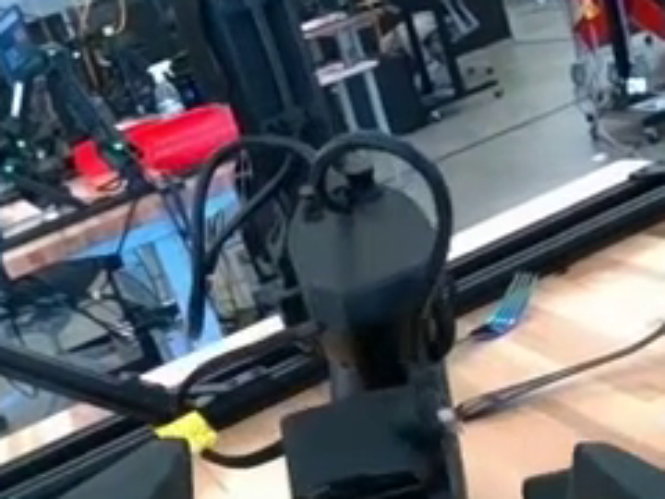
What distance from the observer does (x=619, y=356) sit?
0.56m

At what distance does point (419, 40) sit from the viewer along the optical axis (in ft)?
18.59

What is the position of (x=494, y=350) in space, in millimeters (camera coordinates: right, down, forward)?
(113, 71, 635)

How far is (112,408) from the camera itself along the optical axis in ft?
2.08

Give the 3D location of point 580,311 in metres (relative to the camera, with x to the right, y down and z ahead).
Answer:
(0.176, 0.045, 0.649)

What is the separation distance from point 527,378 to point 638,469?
49.7cm

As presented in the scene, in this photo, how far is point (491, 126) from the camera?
212.70 inches

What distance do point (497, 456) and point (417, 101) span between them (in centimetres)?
524.0

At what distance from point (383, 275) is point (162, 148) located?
2101mm

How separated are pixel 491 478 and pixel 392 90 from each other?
517.1cm

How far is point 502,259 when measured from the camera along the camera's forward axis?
75.9cm

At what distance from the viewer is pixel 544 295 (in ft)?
2.28

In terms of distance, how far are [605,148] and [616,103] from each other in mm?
405

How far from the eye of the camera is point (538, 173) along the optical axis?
4338 mm

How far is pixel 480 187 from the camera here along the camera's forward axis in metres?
4.41

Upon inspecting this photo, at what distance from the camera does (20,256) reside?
2.10 metres

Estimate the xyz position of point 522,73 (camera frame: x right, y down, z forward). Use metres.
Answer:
(1.227, -1.132, 6.031)
